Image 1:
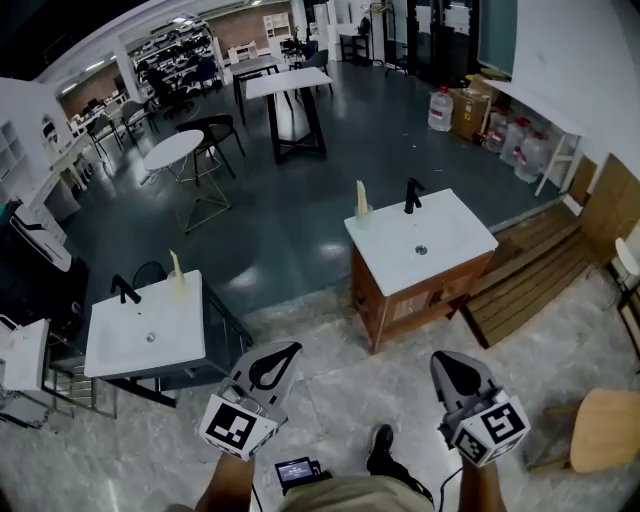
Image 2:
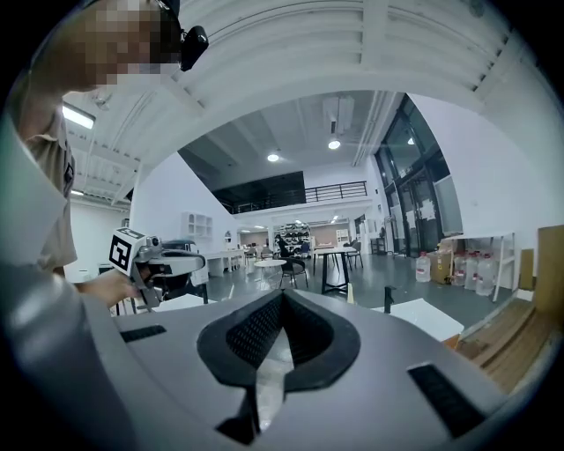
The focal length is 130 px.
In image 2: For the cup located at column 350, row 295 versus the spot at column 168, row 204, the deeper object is the spot at column 168, row 204.
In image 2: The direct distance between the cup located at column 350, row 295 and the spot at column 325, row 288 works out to 1.86 m.
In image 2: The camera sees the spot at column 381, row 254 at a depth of 5.21 m.
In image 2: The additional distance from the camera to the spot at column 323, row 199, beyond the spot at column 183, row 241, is 4.91 m.
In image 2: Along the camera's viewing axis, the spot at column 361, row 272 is 3.10 m out.
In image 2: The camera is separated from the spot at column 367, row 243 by 6.03 m.
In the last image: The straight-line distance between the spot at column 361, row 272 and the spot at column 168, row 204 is 5.29 m.
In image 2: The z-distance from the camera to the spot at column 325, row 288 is 2.36 m.
